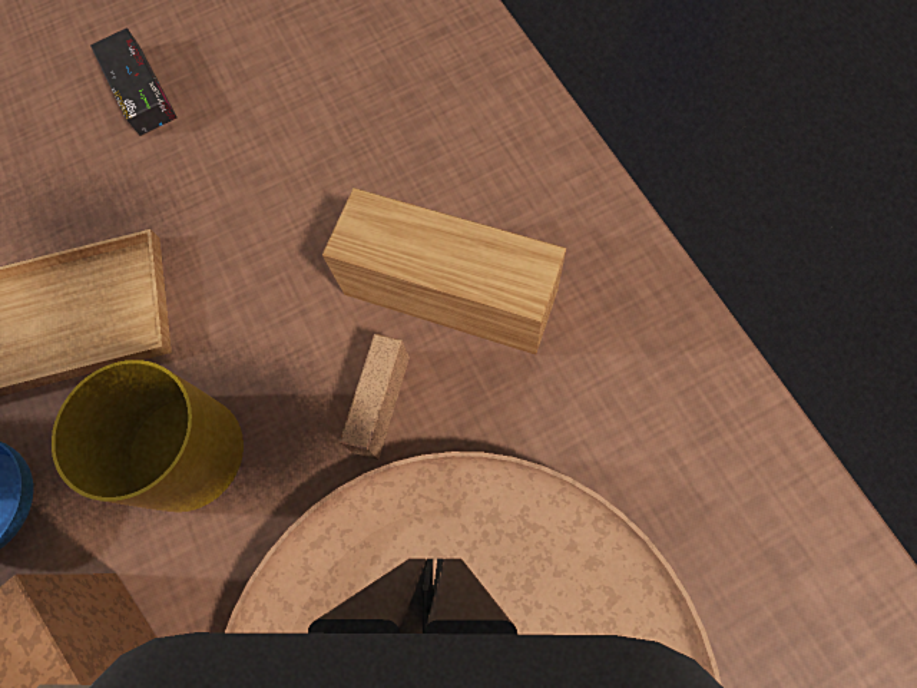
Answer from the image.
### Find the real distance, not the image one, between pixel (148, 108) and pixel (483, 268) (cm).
22.3 cm

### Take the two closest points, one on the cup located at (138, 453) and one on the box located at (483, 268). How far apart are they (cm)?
7.9 cm

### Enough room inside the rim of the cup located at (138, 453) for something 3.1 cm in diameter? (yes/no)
Yes

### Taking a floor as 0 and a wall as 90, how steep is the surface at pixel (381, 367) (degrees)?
1°

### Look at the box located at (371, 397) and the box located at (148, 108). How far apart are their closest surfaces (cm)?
19.3 cm

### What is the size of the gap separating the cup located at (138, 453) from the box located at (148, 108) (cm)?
16.2 cm

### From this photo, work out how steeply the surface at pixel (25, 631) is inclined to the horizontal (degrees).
0°

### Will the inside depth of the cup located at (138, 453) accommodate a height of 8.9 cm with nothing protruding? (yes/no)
No

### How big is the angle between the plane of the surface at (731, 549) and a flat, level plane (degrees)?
0°

